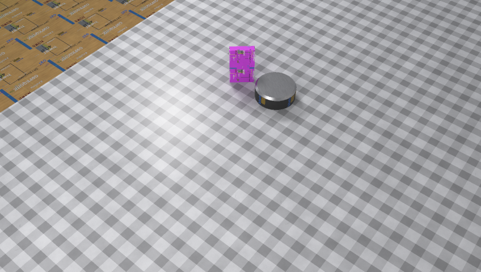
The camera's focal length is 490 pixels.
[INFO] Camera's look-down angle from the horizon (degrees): 49°
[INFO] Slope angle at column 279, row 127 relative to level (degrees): 0°
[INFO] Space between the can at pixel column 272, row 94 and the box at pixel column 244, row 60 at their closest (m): 0.020 m
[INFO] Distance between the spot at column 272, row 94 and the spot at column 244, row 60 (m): 0.095 m
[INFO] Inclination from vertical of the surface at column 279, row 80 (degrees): 90°
